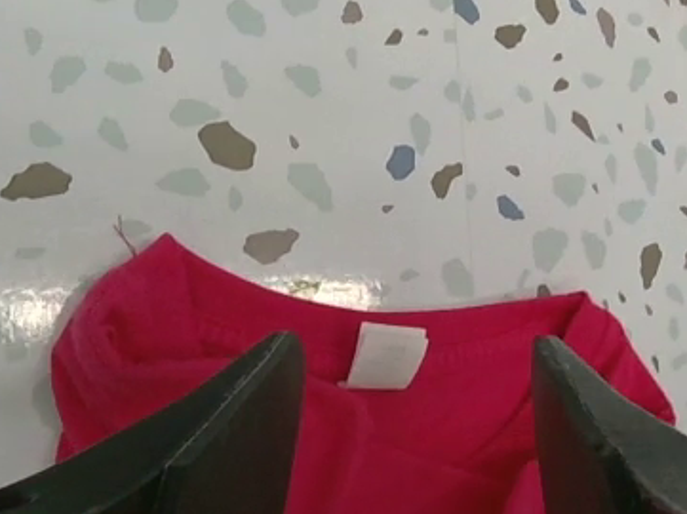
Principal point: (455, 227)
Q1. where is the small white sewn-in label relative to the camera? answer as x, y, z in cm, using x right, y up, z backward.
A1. (-2.3, -4.5, -26.7)

